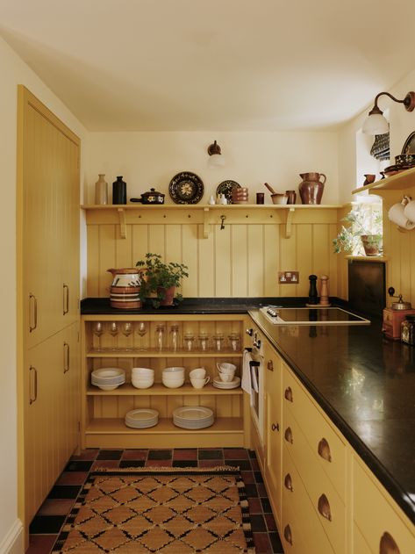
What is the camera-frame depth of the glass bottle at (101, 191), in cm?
356.1
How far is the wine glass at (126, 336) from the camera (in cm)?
336.7
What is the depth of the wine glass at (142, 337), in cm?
336.7
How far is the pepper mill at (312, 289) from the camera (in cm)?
361.7
